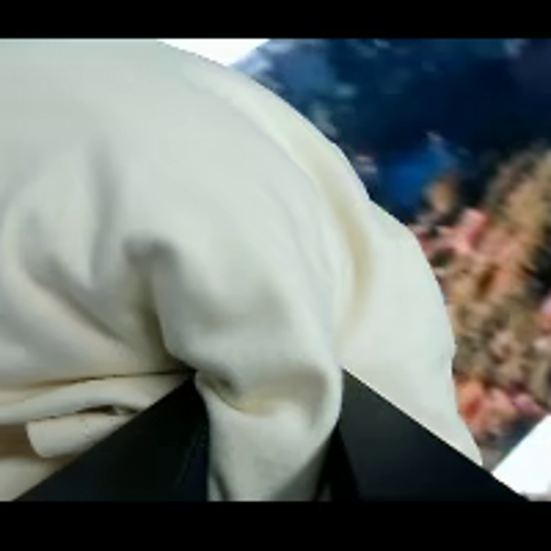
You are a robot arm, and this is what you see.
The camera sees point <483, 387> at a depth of 34.5 cm.
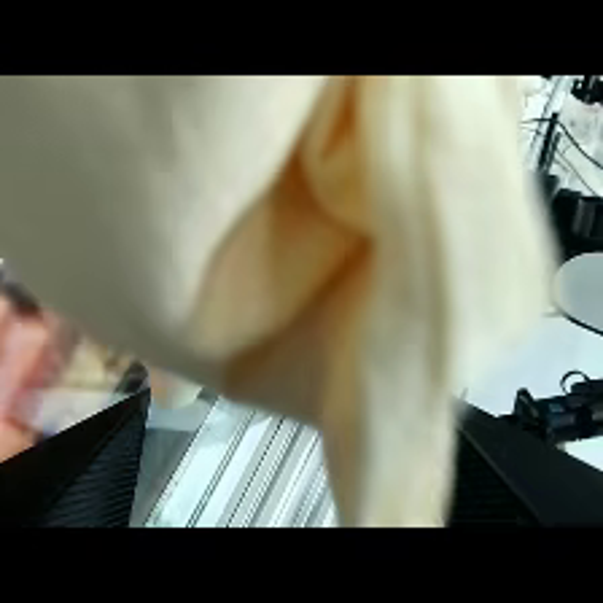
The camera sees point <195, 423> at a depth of 26.6 cm.
